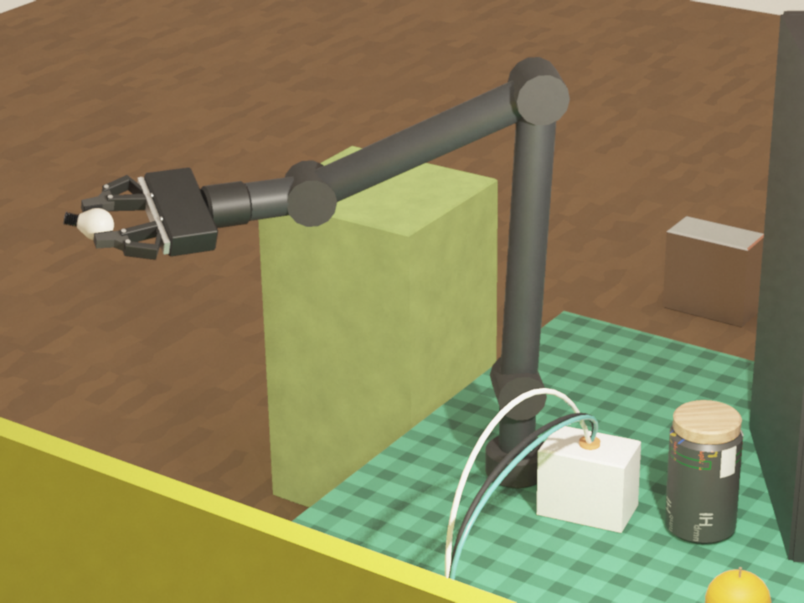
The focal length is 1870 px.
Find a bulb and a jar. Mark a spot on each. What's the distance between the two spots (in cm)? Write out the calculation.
Bulb: pixel (90, 221), depth ≈ 183.1 cm
Jar: pixel (703, 471), depth ≈ 185.5 cm
Offset in the image plane ≈ 65.5 cm
Depth offset = 185.5 - 183.1 = 2.4 cm
Straight-line distance = √(offset in the image plane² + depth offset²) = √(65.5² + 2.4²) = 65.5 cm
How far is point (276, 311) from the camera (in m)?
3.584
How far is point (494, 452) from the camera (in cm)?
200.1
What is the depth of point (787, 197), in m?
1.863
